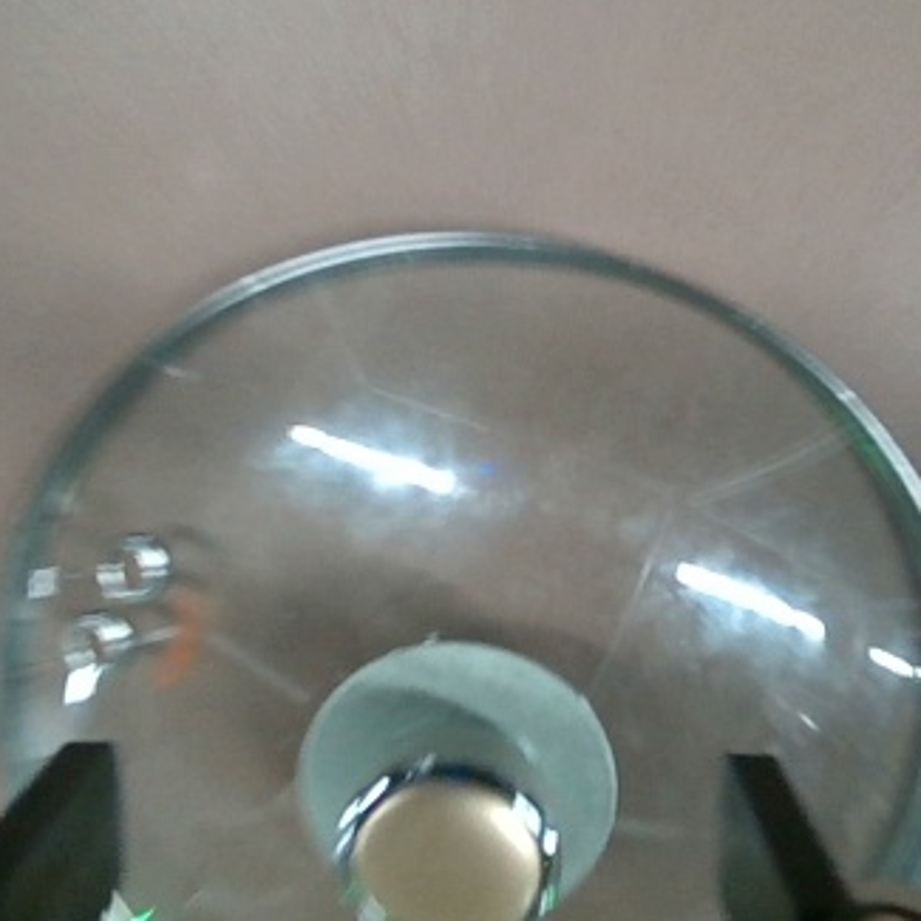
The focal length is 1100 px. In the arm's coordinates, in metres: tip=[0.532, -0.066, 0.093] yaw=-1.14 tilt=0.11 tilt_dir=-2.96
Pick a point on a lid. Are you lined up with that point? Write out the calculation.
Lid: pixel (486, 477)
Spot straight below the gripper: (459, 578)
Gap right in the picture ≈ 0.007 m
Gap up in the picture ≈ 0.025 m
Picture right, in the arm's axes = (cos(yaw), sin(yaw)) = (cos(-1.14), sin(-1.14)) = (0.418, -0.909)
Picture up, in the arm's axes = (-sin(yaw), cos(yaw)) = (0.909, 0.418)
Move = gap right × picture right + gap up × picture up = 0.007 × (0.418, -0.909) + 0.025 × (0.909, 0.418) = (0.026, 0.004) m
Target = tip + move = (0.532, -0.066) + (0.026, 0.004) = (0.558, -0.062) m
Distance to move = √(0.026² + 0.004²) = 0.026 m
Lined up (within 0.02 m)? 0.026 ≥ 0.02, so no
